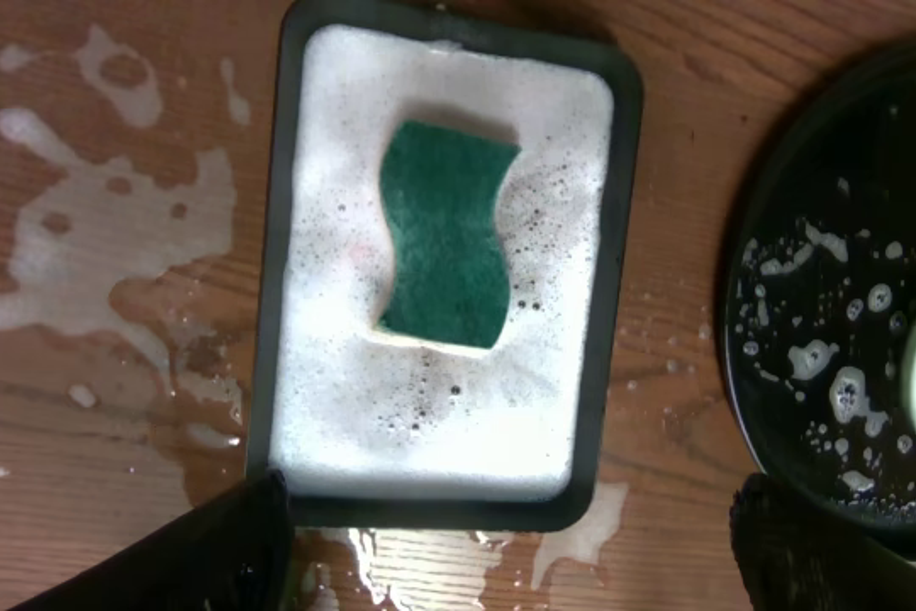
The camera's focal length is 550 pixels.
| the green sponge seen at column 450, row 229 L-R distance from jaws | left by 1.3 in |
| left or right the black tray seen at column 815, row 291 | right |
| the green sponge seen at column 450, row 229 depth (from camera) | 11.5 in |
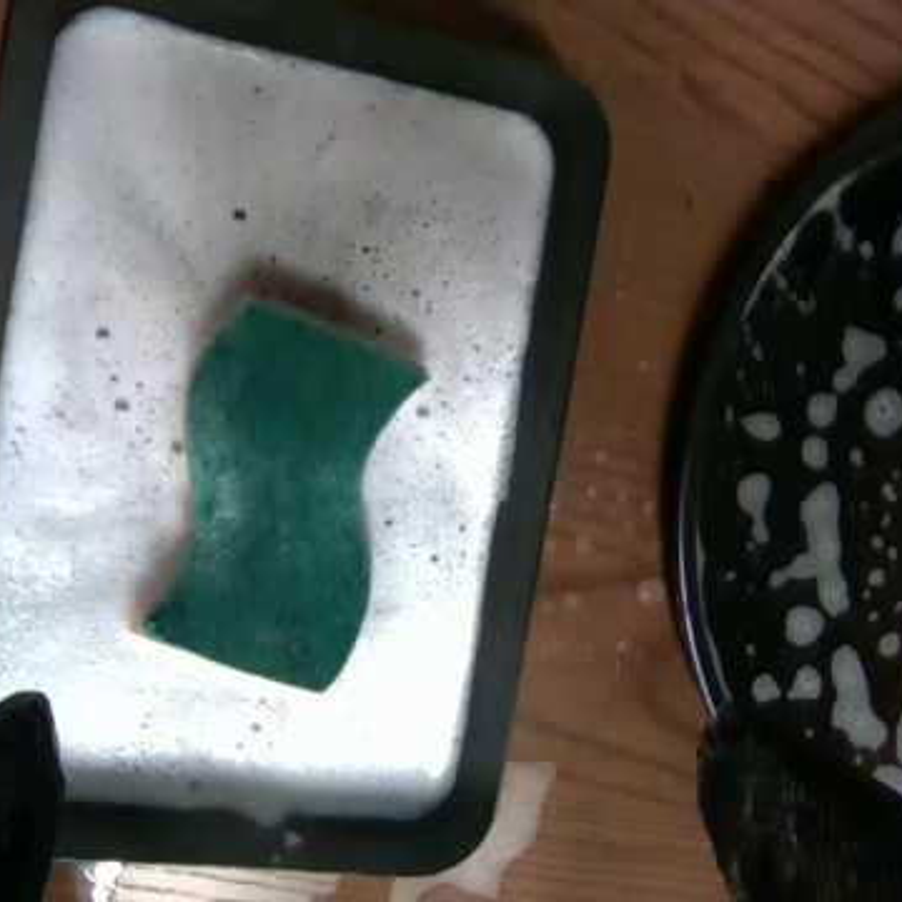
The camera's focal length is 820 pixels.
| the small white dark-rimmed tray seen at column 557, row 377 L-R distance from jaws | right by 2.5 in |
| left or right the green sponge seen at column 284, row 492 | left |
| the green sponge seen at column 284, row 492 depth (from camera) | 10.2 in |
